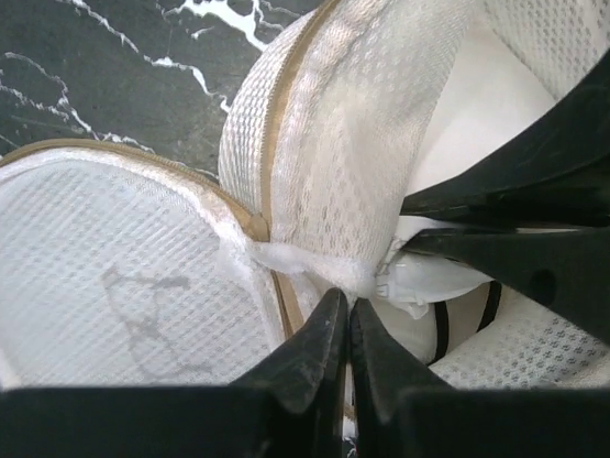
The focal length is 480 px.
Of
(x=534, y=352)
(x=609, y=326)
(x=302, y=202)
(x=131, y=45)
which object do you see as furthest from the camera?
(x=131, y=45)

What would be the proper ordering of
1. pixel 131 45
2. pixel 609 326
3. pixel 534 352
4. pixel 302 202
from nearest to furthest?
pixel 609 326 < pixel 302 202 < pixel 534 352 < pixel 131 45

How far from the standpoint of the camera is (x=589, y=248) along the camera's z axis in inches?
3.26

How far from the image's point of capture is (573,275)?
0.088 metres

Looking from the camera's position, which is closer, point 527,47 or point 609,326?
point 609,326

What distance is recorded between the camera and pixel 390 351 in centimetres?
9.0

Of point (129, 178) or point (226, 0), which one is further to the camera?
point (226, 0)

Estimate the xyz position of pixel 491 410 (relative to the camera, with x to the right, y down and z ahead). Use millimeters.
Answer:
(13, 12, 31)

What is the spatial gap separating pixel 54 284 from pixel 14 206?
0.036m

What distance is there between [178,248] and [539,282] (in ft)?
0.421

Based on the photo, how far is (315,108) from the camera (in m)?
0.137

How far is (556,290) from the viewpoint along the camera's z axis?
0.306ft

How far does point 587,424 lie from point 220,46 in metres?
0.241

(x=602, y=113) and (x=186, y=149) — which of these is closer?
(x=602, y=113)

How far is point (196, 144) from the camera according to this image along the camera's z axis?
0.791ft

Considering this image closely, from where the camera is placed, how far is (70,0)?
0.229m

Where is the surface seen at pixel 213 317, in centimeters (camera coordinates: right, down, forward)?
(-3.5, 3.5, 19.0)

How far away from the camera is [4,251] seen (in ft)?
0.712

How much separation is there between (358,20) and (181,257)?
0.105m

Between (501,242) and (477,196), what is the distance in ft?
0.048

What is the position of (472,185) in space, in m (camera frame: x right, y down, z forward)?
(0.046, -0.012, 0.126)

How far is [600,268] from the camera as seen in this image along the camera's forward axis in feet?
0.259

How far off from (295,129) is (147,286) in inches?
3.93
